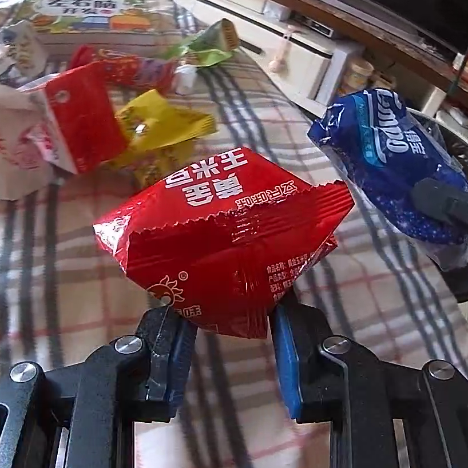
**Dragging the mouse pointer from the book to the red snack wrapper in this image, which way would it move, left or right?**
right

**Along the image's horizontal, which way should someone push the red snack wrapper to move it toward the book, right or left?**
left

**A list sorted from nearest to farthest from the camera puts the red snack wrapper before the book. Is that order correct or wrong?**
correct

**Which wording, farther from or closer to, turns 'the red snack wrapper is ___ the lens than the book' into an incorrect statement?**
farther from

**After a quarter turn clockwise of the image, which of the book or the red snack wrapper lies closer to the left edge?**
the red snack wrapper

